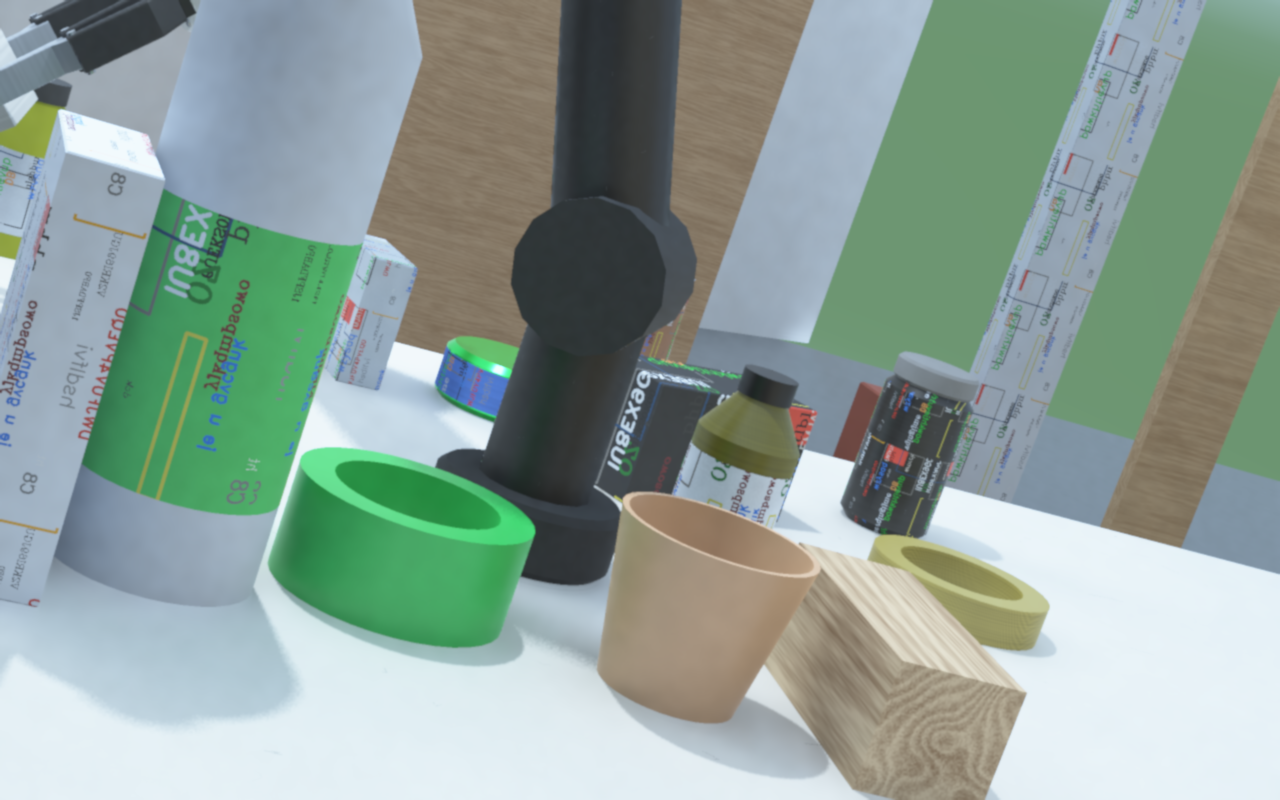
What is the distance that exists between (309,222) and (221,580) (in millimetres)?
151

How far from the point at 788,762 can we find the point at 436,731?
175mm

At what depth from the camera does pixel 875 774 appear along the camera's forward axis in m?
0.910

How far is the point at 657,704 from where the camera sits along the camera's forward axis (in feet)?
3.017

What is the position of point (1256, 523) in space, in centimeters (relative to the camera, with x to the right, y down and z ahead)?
(172.5, 34.6, 602.0)

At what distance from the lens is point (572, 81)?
1.026 m

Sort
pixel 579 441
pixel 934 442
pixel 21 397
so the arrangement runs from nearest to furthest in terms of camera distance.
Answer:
1. pixel 21 397
2. pixel 579 441
3. pixel 934 442

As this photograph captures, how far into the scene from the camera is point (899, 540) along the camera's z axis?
50.69 inches

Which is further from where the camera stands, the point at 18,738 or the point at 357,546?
the point at 357,546

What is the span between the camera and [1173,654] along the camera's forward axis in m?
1.352

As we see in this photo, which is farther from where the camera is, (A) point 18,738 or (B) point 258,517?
(B) point 258,517

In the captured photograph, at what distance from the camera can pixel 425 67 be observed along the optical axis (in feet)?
12.744

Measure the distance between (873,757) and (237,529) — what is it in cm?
28.2

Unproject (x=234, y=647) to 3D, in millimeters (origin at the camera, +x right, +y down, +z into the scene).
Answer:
(-156, 95, 828)

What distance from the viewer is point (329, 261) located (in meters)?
0.838

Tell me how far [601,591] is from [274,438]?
25.9 centimetres

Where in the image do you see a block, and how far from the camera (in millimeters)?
[894,684], 900 millimeters

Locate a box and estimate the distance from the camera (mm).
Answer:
(65, 328), 773 mm

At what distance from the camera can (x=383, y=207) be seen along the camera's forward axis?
12.916 feet
